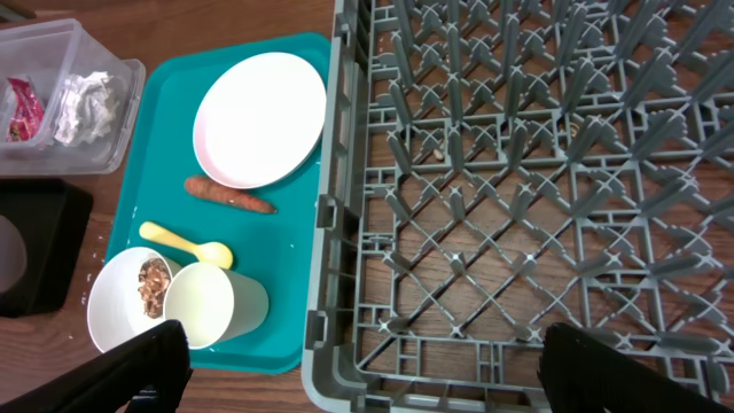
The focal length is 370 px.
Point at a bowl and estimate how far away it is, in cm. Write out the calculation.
Position in the image: (258, 122)
Opposite edges: (207, 174), (313, 67)
Size in pixels = sqrt((313 - 207)^2 + (174 - 67)^2) = 151 px
True size ≈ 18.6 cm
Depth = focal length * true size / size in pixels = 370 * 18.6 / 151 = 45.6 cm
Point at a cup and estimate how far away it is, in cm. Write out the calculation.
Position in the image: (218, 303)
Opposite edges: (200, 263), (227, 339)
Size in pixels = sqrt((227 - 200)^2 + (339 - 263)^2) = 81 px
True size ≈ 7.4 cm
Depth = focal length * true size / size in pixels = 370 * 7.4 / 81 = 33.8 cm
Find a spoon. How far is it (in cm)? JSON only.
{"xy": [212, 252], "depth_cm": 43.3}
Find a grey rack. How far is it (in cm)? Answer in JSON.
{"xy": [513, 104], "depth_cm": 35.1}
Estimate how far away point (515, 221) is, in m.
0.355
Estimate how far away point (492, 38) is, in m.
0.403
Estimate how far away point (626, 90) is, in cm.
33.8
